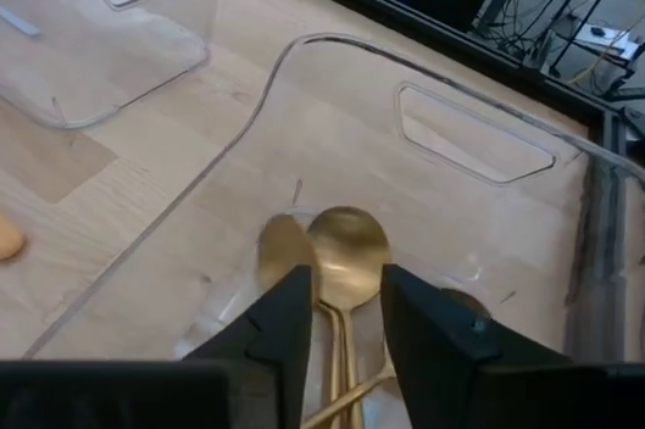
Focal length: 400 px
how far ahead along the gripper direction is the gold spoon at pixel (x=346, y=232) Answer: 0.090 m
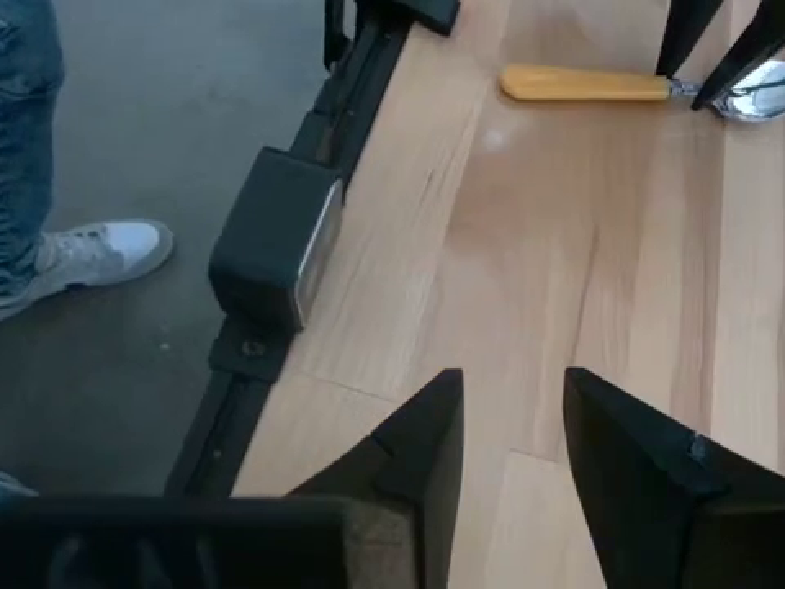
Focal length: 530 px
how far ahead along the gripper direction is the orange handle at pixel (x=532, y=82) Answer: 0.182 m
